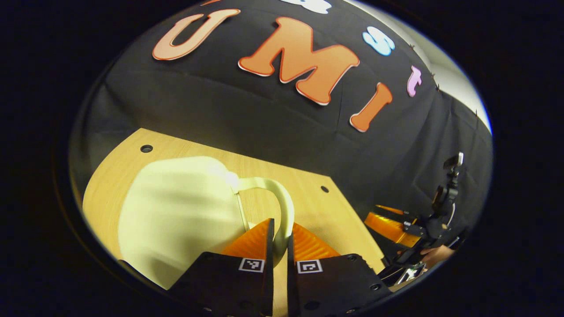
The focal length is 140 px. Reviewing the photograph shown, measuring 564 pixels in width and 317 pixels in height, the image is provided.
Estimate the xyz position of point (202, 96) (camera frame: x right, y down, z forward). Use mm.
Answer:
(-270, -251, 380)

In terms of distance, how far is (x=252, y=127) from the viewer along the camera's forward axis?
0.508 meters

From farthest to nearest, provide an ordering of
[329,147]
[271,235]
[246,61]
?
[329,147] > [246,61] > [271,235]

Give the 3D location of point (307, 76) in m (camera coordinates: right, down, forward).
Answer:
(0.084, -0.316, 0.379)

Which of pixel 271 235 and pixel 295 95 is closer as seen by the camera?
pixel 271 235

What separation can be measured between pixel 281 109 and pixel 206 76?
30.1cm

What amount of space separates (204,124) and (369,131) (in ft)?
2.392

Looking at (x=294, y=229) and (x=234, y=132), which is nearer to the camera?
(x=294, y=229)

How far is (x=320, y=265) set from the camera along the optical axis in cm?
5.7

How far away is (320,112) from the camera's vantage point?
1.627ft

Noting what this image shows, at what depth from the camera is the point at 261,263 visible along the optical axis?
6.1 cm

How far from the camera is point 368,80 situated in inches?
15.77

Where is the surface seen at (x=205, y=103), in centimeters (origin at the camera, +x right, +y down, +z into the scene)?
(-26.7, -23.0, 40.0)

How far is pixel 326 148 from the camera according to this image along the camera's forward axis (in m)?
0.627

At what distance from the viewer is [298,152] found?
0.624m

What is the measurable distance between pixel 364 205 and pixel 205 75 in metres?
1.151

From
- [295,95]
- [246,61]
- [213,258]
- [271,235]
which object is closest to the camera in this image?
[213,258]

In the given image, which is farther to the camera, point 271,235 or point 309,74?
point 309,74

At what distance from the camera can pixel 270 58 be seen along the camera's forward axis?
0.318 metres

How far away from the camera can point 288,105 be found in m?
0.464

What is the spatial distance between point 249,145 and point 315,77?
1.274 ft

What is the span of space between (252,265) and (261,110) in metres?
0.492

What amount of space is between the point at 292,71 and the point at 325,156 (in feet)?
1.511
